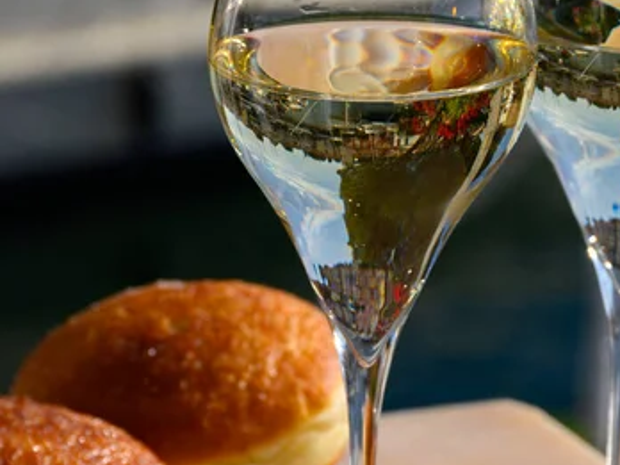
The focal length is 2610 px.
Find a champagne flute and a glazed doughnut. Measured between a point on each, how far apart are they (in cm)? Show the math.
Champagne flute: at (367, 223), depth ≈ 59.8 cm
Glazed doughnut: at (205, 391), depth ≈ 74.9 cm
Offset across the image ≈ 6.3 cm
Depth offset = 74.9 - 59.8 = 15.1 cm
Distance = sqrt(offset across the image^2 + depth offset^2) = sqrt(6.3^2 + 15.1^2) = 16.4 cm
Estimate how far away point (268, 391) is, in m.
0.752
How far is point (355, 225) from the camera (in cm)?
59.9
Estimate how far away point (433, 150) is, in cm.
59.0
